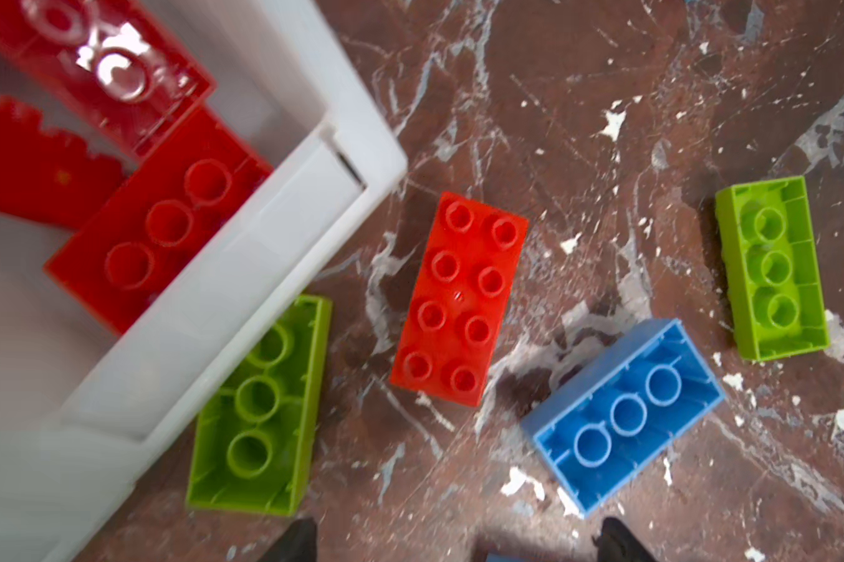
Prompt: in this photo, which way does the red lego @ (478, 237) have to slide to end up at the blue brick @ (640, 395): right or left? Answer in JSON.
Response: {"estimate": "right"}

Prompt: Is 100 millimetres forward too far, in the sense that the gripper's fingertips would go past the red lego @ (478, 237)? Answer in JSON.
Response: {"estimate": true}

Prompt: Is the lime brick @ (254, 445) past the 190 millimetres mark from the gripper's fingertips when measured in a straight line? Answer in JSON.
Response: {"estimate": false}

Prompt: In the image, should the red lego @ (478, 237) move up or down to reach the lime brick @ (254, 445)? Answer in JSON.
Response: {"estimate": "down"}

